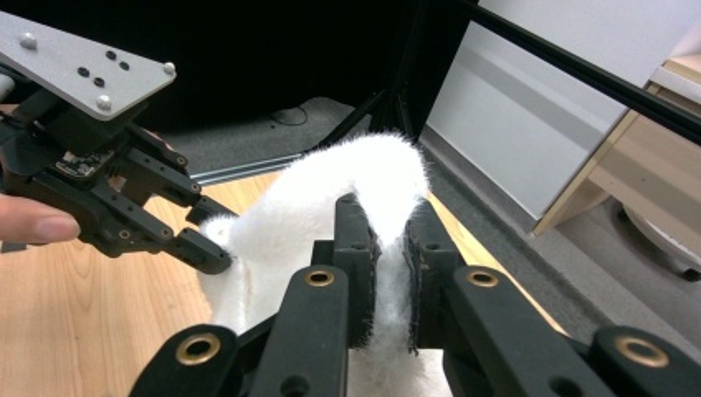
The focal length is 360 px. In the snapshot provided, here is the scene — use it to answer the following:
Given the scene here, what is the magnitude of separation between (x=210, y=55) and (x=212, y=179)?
0.45 m

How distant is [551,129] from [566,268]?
528 mm

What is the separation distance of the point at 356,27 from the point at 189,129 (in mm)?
810

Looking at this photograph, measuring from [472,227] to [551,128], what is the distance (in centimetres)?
46.0

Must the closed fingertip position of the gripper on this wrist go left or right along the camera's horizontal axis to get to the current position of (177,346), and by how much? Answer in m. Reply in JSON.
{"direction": "left", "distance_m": 0.035}

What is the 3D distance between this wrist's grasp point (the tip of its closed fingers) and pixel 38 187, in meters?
0.17

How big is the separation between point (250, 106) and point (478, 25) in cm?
99.1

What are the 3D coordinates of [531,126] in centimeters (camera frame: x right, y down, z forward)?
(68.1, -26.8, 134.2)

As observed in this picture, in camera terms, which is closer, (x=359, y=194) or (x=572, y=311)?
(x=359, y=194)

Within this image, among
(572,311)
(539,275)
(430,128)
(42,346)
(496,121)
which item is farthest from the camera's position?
(430,128)

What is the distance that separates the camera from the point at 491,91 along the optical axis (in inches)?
56.91

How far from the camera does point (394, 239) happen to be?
0.314ft

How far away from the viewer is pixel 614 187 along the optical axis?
46.85 inches

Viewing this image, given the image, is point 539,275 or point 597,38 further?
point 539,275

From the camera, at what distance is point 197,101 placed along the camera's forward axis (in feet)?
4.58

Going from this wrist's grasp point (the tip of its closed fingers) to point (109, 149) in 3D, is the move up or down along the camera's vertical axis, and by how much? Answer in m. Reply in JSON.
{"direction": "up", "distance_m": 0.033}

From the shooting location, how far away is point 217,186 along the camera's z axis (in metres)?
0.50

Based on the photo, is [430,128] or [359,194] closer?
[359,194]

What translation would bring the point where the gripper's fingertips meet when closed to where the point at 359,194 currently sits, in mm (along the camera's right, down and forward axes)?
(-6, -8, 10)

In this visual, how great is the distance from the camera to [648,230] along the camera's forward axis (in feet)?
4.81

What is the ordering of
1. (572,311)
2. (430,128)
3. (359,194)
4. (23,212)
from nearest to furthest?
(359,194) → (23,212) → (572,311) → (430,128)

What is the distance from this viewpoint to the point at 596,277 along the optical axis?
1.35 meters

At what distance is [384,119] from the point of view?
5.056 feet

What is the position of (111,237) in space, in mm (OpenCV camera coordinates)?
(-124, 20, 186)

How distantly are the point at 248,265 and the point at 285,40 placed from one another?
53.54 inches

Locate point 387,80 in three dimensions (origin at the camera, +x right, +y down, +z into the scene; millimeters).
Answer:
(154, -480, 1464)

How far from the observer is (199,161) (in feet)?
4.57
